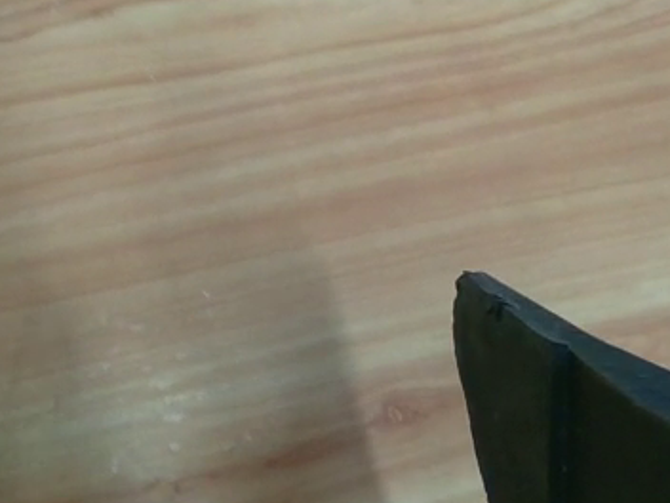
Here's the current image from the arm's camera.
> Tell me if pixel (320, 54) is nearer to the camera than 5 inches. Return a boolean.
False
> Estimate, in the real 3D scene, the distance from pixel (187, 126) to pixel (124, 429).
3.0 inches
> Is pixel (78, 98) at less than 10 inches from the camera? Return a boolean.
True
